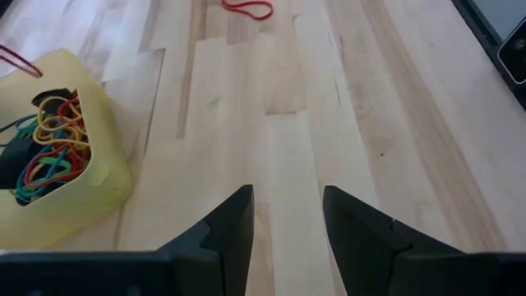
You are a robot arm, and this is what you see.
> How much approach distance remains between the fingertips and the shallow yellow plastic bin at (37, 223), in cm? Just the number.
8
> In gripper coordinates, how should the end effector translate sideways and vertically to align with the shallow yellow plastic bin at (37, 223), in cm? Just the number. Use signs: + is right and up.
[-20, -7]
